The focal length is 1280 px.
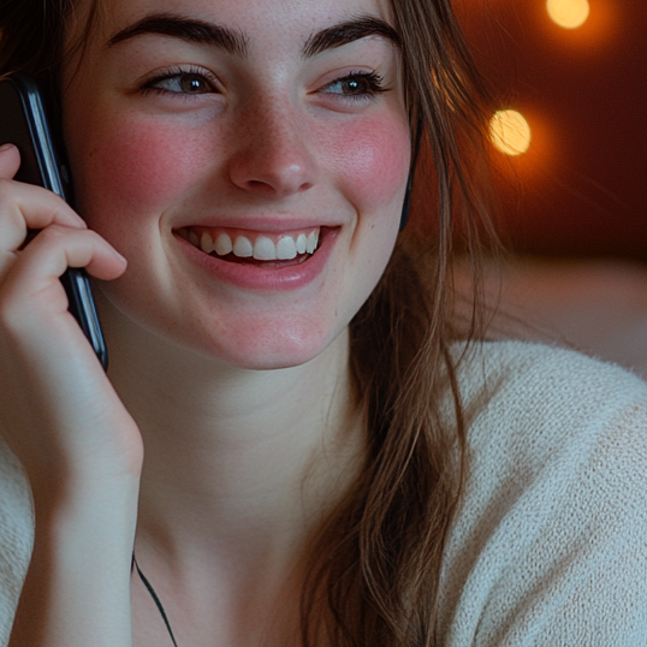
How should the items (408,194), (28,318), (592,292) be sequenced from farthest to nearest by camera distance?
(592,292) > (408,194) > (28,318)

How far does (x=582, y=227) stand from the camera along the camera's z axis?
2775 mm

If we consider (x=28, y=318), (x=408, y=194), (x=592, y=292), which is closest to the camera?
(x=28, y=318)

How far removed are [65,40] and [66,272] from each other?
0.73 feet

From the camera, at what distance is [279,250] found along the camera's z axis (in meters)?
1.03

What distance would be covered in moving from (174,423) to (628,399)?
40cm

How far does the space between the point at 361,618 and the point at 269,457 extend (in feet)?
0.52

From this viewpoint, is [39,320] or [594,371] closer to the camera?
[39,320]

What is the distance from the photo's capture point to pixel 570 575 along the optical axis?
1069 millimetres

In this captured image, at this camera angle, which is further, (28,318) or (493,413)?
(493,413)

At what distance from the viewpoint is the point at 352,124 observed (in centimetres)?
107

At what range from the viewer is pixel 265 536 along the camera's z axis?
1197 millimetres

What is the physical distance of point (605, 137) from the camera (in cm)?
267

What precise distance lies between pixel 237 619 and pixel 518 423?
1.01 feet

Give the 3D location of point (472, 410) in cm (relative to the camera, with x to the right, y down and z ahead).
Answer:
(14, 8, 122)

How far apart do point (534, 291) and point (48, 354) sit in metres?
1.47

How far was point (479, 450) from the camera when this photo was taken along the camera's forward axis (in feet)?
3.88

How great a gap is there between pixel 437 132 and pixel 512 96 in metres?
1.43

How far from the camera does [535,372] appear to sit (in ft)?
4.02

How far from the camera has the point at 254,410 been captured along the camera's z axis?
44.5 inches

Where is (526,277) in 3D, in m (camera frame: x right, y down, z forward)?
(0.37, -0.09, 2.40)

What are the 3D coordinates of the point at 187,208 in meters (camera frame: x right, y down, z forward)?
(-0.11, -0.09, 1.02)
